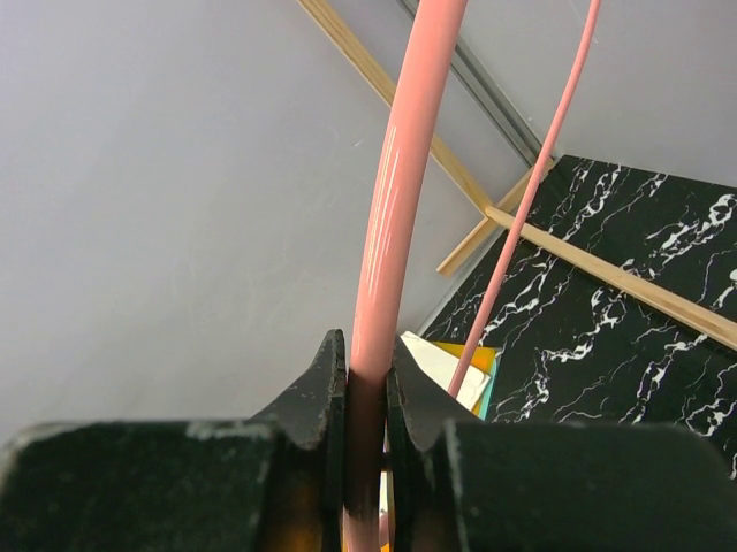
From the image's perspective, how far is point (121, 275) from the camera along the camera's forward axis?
1.973ft

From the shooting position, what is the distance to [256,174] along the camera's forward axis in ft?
2.041

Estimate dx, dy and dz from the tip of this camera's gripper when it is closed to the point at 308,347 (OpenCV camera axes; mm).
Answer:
(-109, 95, 620)

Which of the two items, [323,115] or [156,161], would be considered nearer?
[156,161]

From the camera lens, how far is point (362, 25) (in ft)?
1.949

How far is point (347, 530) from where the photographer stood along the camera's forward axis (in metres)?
0.103

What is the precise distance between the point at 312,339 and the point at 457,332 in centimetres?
24.3

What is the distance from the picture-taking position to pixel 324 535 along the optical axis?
0.221 feet

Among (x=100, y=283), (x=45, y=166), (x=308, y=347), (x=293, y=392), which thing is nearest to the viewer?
(x=293, y=392)

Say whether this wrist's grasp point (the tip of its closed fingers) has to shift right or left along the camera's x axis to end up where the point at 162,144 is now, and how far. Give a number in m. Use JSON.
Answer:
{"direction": "left", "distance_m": 0.261}

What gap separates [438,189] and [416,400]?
27.04 inches

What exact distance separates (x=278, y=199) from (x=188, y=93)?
6.90 inches

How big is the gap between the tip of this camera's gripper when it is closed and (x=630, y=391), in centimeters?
46.6

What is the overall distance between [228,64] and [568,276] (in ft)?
1.733

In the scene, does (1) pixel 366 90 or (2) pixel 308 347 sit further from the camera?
(2) pixel 308 347

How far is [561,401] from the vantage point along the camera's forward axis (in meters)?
0.547

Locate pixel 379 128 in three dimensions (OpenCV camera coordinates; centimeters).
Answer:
(0.9, -22.6, 66.5)

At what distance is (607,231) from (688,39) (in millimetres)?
272

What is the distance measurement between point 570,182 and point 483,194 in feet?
0.448

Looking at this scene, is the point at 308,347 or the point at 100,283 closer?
the point at 100,283

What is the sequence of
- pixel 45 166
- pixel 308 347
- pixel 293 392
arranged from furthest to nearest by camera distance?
pixel 308 347 > pixel 45 166 > pixel 293 392

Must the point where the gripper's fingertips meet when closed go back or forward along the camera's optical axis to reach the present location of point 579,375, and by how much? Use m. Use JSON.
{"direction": "forward", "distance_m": 0.399}

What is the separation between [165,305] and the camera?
0.642 meters

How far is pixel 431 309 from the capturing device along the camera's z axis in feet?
2.610

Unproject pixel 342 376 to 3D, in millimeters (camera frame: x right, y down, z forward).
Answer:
(-7, 22, 102)

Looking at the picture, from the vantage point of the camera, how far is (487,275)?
2.418 ft

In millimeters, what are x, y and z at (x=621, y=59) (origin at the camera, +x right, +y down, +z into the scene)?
(261, -234, 469)
